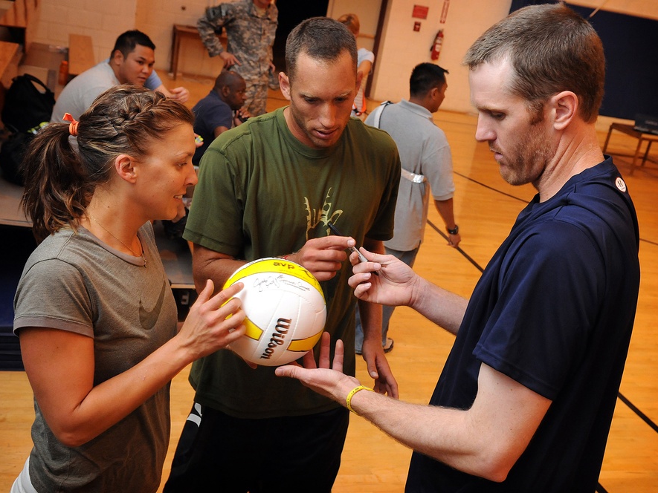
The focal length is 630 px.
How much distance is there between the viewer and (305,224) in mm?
2041

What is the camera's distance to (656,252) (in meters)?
7.31

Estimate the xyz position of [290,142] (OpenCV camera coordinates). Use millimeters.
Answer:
(-125, -337, 2044)

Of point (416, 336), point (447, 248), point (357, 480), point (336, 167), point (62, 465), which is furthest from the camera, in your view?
point (447, 248)

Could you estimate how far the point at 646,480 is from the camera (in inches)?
136

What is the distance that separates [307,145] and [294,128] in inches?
2.8

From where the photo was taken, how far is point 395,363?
4264 millimetres

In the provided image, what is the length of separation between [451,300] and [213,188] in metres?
0.81

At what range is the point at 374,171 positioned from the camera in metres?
2.18

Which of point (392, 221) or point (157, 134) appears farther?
point (392, 221)

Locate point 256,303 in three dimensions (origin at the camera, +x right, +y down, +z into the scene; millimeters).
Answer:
(-198, 156, 1729)

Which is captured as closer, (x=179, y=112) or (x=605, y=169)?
(x=605, y=169)

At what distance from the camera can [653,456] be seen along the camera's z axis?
368 centimetres

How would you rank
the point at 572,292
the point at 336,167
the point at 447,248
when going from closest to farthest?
the point at 572,292 → the point at 336,167 → the point at 447,248

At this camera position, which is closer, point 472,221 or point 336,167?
point 336,167

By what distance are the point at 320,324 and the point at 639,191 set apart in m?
9.70

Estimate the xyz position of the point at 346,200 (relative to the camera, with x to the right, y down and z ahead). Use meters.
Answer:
(0.06, -0.15, 2.08)

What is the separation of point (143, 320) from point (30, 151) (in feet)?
1.78

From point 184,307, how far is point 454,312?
2.71 metres

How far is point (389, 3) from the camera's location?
12935 millimetres

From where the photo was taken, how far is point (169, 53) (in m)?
11.7

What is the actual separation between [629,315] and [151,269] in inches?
48.7

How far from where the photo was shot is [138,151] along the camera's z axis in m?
1.63
